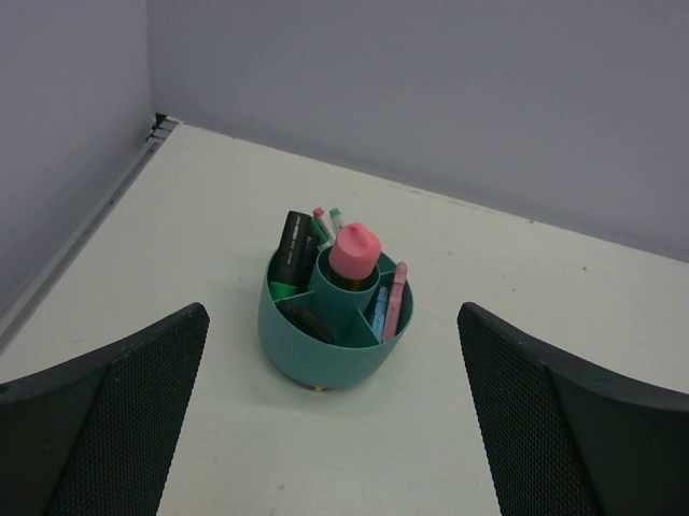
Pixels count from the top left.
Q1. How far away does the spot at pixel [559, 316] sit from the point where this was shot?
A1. 24 in

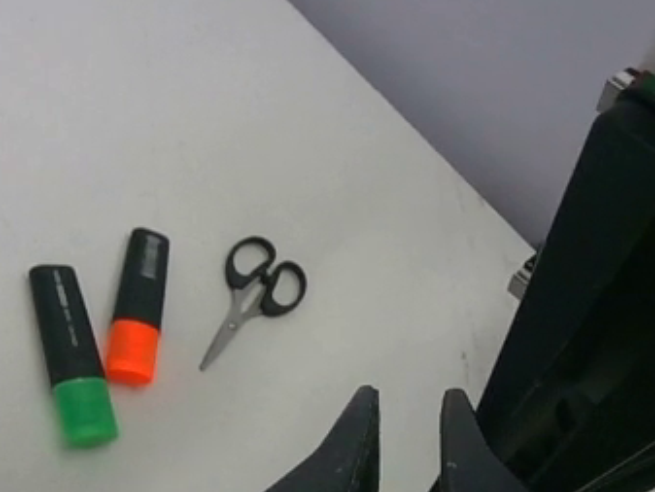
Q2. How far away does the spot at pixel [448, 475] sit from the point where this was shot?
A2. 4 in

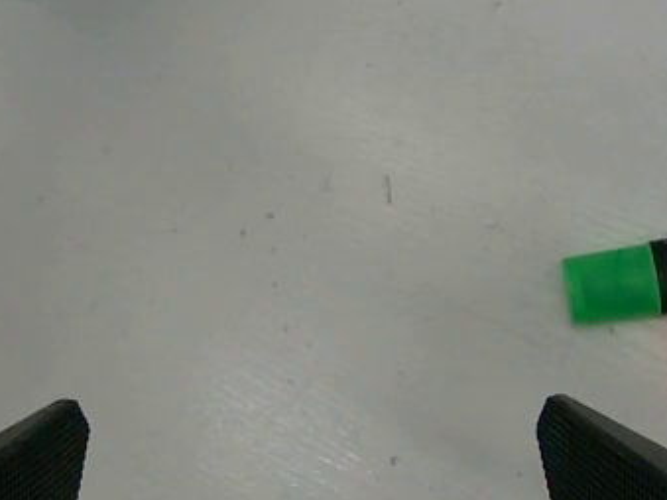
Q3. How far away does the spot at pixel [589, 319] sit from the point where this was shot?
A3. 11 in

